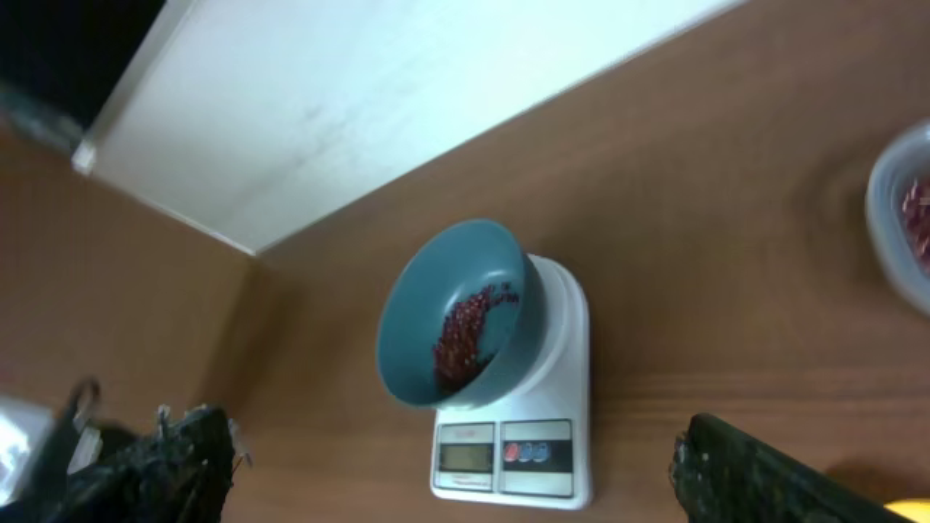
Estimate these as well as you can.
**Question:** How far should the hand move laterally to line up with the bowl seen at (472, 259), in cm? Round it.
**Answer:** right by 1cm

**Question:** How far ahead of the fingertips, along the gripper's axis, is the bowl seen at (472, 259), in cm? Round it.
**Answer:** around 35cm

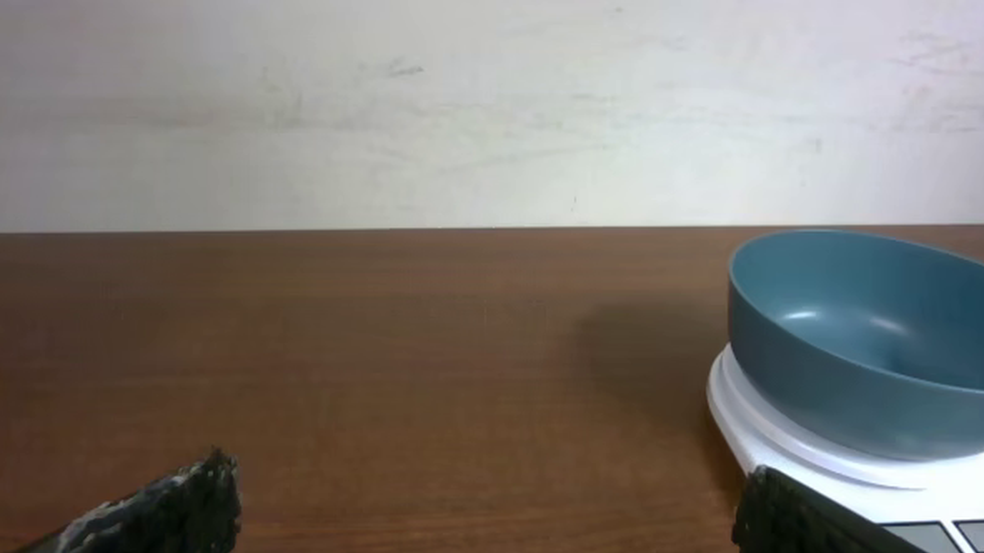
**Question:** How far should the hand move laterally to line up with the scale seen at (949, 505), in cm? Round it.
**Answer:** right by 23cm

**Question:** How far ahead of the fingertips, along the gripper's axis, is the bowl seen at (879, 323), in cm? Round it.
**Answer:** around 24cm

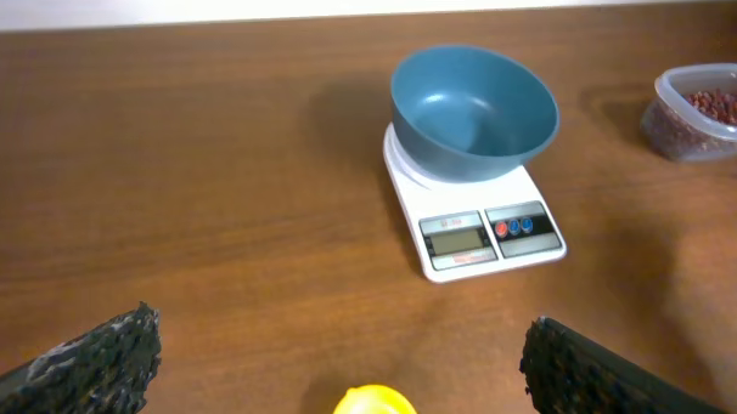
**Question:** How far should the hand move laterally to line up with the scale seen at (484, 230), in cm? Round it.
**Answer:** right by 14cm

**Question:** How far ahead of the fingertips, along the gripper's axis, is the scale seen at (484, 230), in cm? Round it.
**Answer:** around 27cm

